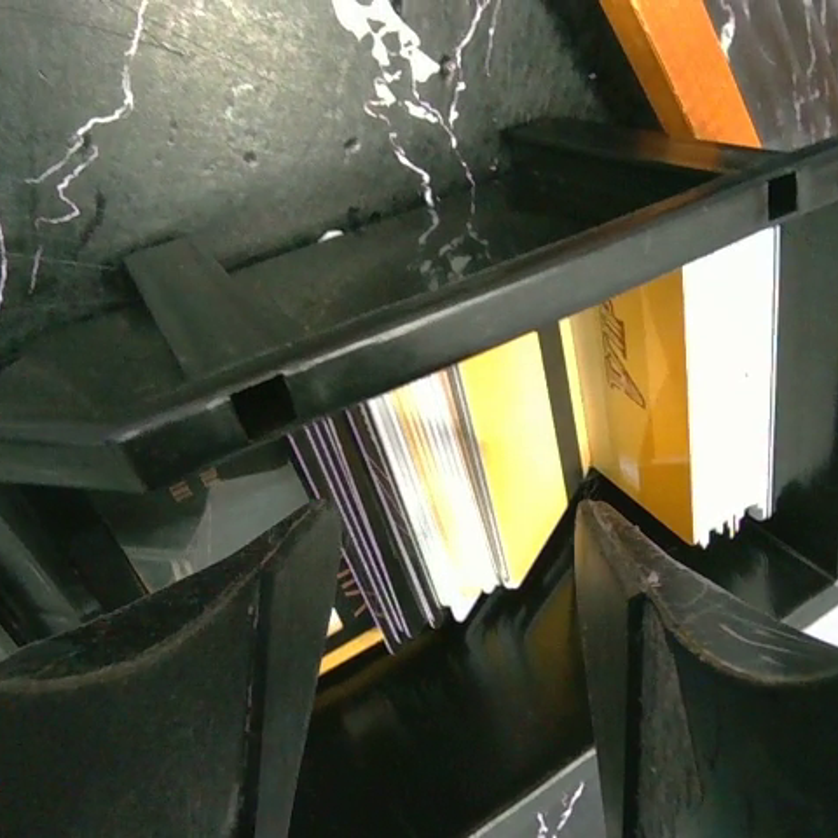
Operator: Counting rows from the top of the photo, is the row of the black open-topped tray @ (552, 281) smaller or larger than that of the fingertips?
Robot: Smaller
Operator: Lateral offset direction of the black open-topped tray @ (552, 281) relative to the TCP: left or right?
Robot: Right
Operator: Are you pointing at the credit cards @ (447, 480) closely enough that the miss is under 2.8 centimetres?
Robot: Yes
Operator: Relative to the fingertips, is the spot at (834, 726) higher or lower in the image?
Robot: Lower
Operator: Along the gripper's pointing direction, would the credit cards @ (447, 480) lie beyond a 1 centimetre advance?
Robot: Yes
